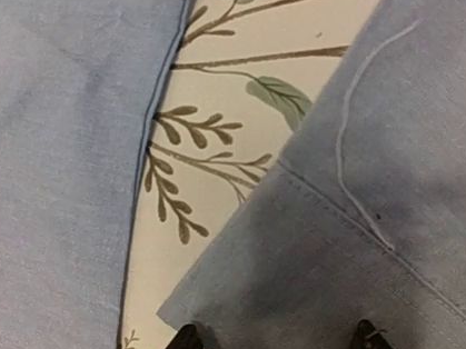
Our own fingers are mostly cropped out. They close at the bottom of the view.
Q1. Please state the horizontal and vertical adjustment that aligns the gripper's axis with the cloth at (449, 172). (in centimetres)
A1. 4.7 centimeters to the right, 4.0 centimeters up.

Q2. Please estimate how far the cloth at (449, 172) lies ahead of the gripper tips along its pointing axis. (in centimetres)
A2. 2.0 centimeters.

